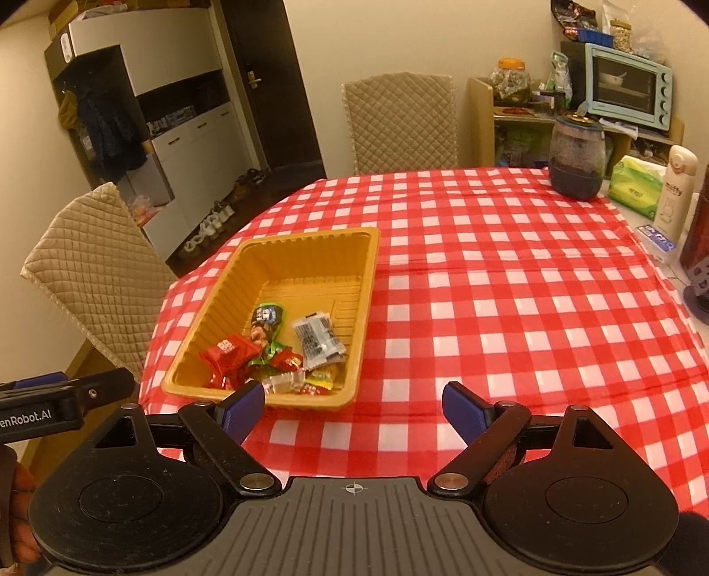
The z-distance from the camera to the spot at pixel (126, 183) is one hundred eighty-seven centimetres.
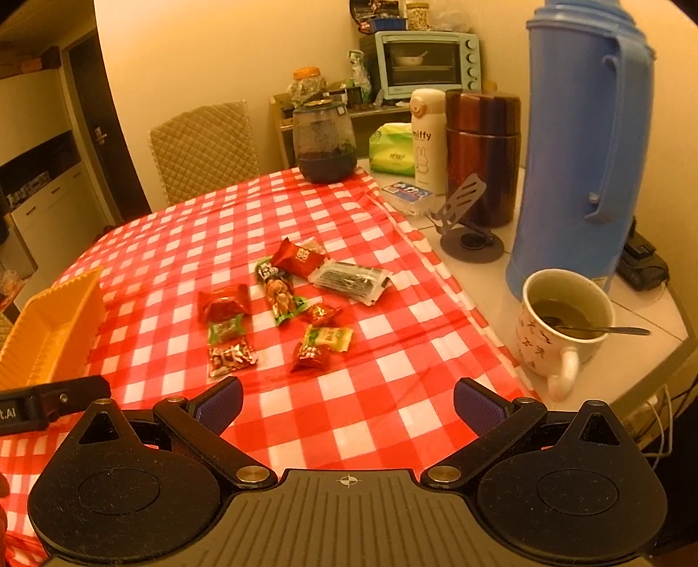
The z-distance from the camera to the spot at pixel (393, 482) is six centimetres.
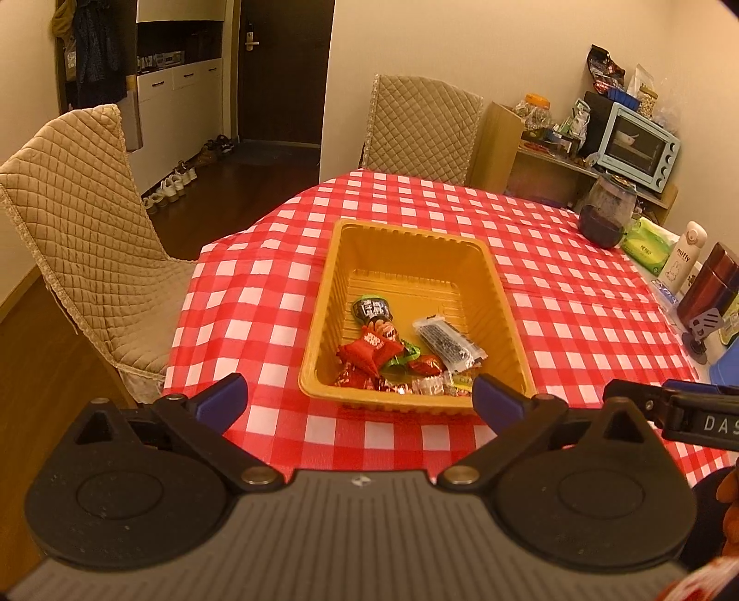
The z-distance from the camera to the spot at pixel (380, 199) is sixty-seven centimetres.
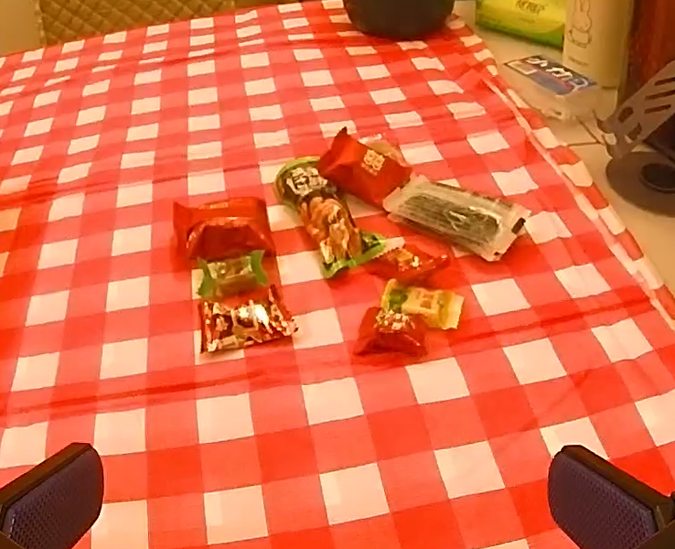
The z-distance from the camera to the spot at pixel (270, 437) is thirty-three centimetres.
